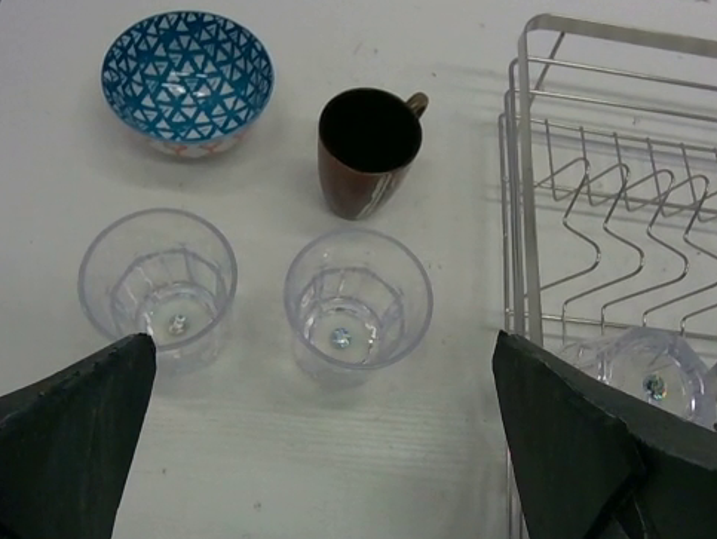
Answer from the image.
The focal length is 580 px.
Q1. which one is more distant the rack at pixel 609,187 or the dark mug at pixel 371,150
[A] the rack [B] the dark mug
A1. [A] the rack

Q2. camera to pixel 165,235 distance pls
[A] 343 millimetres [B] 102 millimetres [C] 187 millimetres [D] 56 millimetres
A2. [A] 343 millimetres

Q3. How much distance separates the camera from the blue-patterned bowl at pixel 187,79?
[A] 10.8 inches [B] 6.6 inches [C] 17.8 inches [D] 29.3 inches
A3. [C] 17.8 inches

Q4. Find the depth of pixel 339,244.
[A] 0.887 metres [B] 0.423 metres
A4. [B] 0.423 metres

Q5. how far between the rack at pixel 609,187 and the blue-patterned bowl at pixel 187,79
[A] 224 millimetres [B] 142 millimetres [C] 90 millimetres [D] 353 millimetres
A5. [D] 353 millimetres

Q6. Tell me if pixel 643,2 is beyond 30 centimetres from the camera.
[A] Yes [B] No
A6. [A] Yes

